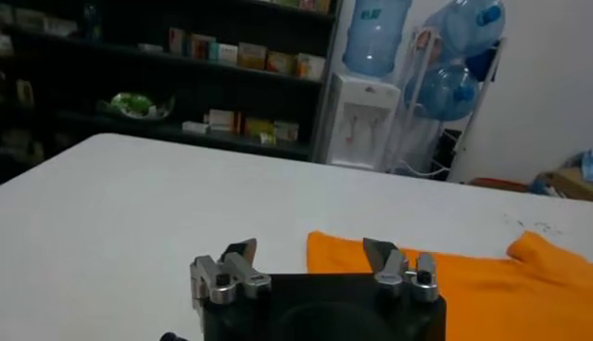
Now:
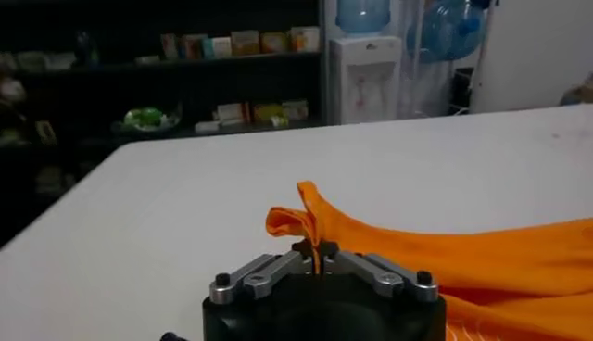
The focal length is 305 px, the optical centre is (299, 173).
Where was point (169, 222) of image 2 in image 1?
[119, 232]
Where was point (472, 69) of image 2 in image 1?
[459, 133]
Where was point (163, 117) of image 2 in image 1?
[152, 107]
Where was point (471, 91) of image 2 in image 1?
[455, 153]
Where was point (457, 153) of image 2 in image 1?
[426, 220]
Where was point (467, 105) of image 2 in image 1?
[449, 165]
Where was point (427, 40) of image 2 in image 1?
[424, 96]
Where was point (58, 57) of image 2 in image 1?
[59, 23]
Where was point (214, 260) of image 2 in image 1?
[154, 287]
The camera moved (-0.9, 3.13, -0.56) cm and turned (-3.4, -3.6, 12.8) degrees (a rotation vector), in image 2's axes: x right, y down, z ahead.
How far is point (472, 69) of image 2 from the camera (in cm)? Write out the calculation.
Same point in image 1: (459, 133)
Lens distortion: small
With the camera's turn undone = (459, 133) rotated by (3.4, 3.6, -12.8) degrees = (471, 74)
Disparity in y = 74 − 69 = 5 px, too small to triangulate
Depth ≈ 174.0 cm
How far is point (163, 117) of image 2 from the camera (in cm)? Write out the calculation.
Same point in image 1: (152, 107)
Lens distortion: small
With the camera's turn undone = (152, 107) rotated by (3.4, 3.6, -12.8) degrees = (161, 122)
Disparity in y = 122 − 117 = 5 px, too small to triangulate
Depth ≈ 158.6 cm
